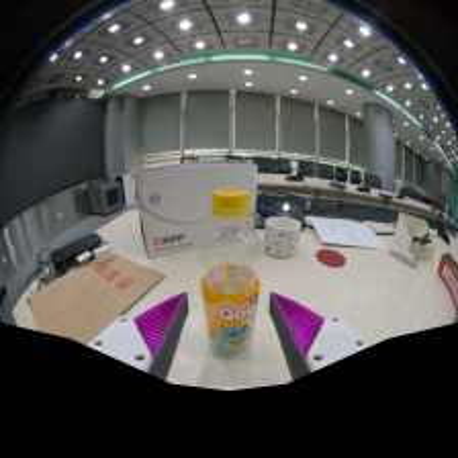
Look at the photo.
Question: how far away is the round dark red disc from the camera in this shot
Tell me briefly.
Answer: Maybe 42.1 cm.

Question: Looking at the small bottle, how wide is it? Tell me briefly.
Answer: About 4.3 cm.

